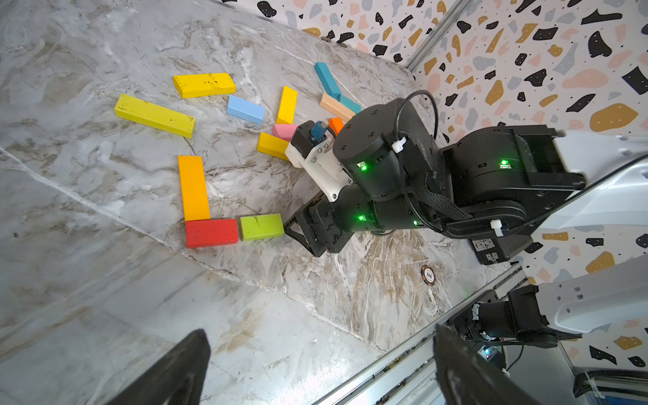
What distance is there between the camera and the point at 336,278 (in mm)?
367

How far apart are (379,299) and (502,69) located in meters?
0.745

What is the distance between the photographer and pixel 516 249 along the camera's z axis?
553mm

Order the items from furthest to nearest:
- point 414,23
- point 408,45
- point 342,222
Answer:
1. point 408,45
2. point 414,23
3. point 342,222

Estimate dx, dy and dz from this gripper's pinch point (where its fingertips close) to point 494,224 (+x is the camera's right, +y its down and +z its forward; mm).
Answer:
(136, -41, 81)

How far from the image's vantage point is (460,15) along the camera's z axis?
0.740 meters

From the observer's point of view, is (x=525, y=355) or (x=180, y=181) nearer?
(x=180, y=181)

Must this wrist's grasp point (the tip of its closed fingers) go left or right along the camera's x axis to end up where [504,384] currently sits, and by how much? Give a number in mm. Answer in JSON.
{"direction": "right", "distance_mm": 52}

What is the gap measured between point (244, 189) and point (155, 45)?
270mm

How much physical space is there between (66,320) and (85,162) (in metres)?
0.164

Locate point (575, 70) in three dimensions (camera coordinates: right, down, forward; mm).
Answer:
(626, -324, 557)

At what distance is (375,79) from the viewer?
2.242 feet

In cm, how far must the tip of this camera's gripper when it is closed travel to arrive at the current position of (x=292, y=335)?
23.7

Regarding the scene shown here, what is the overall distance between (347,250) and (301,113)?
0.279 meters

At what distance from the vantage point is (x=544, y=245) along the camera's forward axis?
619 millimetres

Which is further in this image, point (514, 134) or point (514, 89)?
point (514, 89)

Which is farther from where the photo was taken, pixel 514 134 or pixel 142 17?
pixel 142 17

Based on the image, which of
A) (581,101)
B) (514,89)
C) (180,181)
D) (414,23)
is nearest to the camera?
(180,181)

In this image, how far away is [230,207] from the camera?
32.9 centimetres

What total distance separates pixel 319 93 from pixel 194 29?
261mm

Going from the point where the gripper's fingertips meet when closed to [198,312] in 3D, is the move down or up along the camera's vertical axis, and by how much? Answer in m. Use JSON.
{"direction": "down", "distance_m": 0.060}

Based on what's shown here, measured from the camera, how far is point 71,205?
24.8 centimetres

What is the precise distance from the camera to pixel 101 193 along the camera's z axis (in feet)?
0.865

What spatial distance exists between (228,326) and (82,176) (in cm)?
23.4

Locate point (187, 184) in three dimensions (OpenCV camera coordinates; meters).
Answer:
(-0.175, -0.033, 0.299)

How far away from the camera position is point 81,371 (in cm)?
20.8

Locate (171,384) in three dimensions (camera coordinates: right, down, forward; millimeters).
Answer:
(-47, 52, 72)
